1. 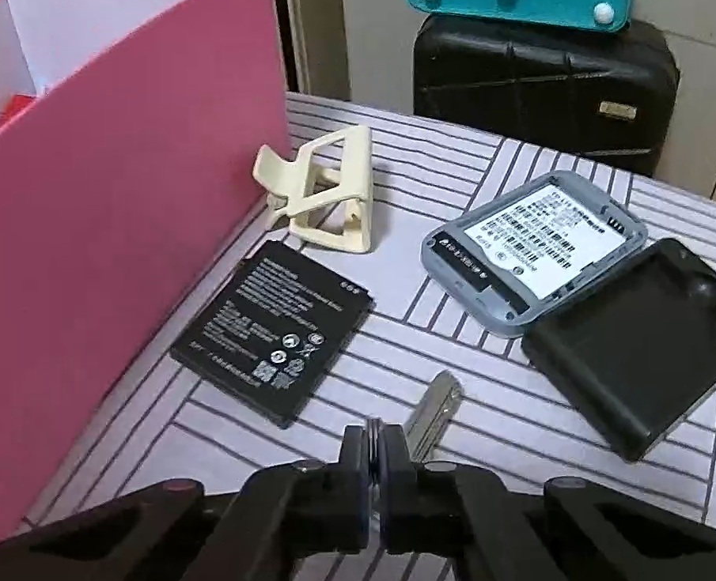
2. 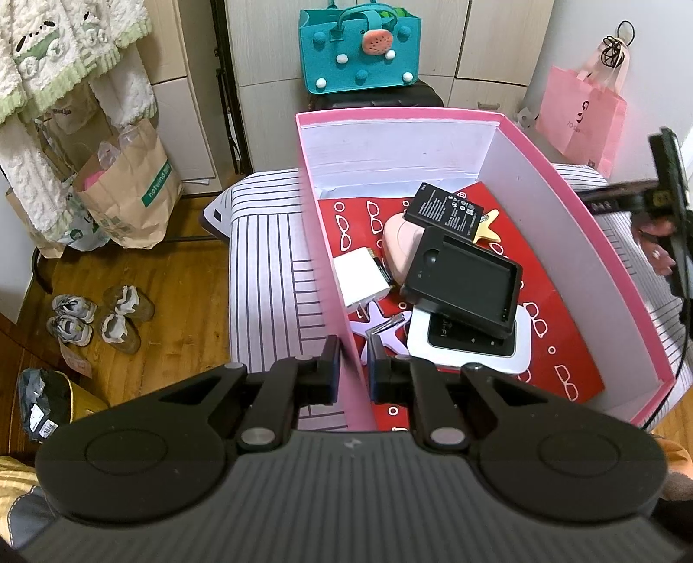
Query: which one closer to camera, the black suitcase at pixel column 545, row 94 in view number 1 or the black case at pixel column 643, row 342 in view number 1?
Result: The black case.
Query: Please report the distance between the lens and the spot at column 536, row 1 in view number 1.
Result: Approx. 674 mm.
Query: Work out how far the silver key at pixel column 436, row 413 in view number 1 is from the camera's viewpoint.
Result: Approx. 197 mm.
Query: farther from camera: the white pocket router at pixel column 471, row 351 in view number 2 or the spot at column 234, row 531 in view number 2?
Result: The white pocket router at pixel column 471, row 351 in view number 2.
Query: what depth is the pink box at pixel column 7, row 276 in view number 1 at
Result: Approx. 150 mm.
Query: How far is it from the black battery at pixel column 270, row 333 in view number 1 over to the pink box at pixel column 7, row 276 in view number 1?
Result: Approx. 95 mm.
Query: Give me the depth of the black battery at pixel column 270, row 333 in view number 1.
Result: Approx. 210 mm.
